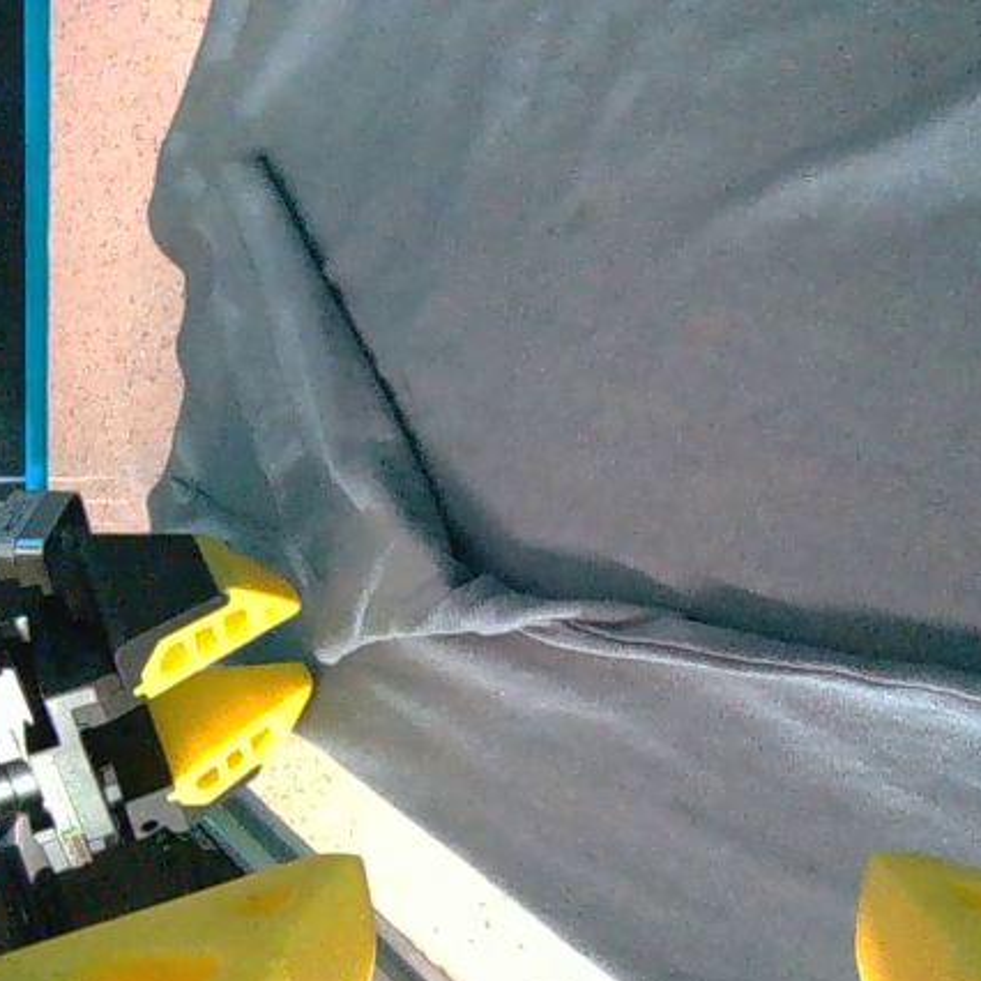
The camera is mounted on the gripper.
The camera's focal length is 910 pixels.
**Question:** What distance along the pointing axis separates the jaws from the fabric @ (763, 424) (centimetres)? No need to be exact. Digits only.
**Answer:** 14

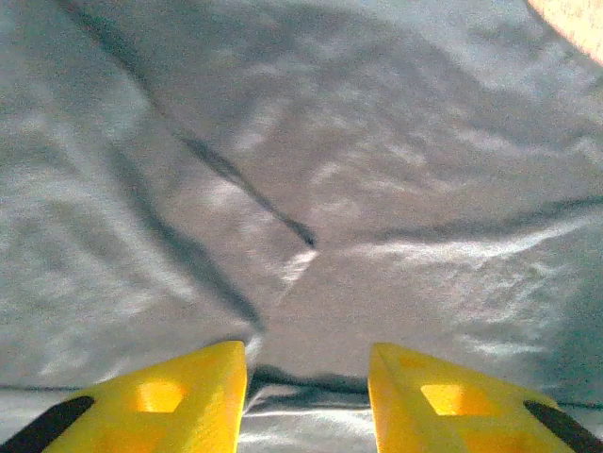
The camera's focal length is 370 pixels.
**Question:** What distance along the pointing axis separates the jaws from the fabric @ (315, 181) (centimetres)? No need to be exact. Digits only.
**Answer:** 12

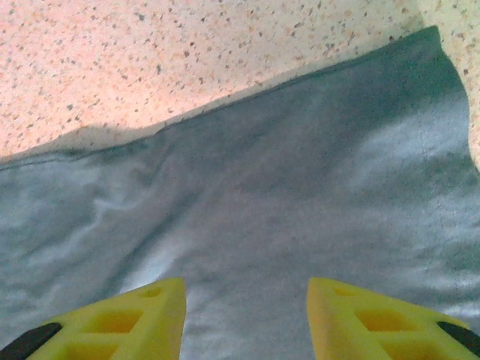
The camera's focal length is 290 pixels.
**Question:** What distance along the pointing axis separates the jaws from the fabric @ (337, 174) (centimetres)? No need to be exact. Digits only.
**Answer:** 8

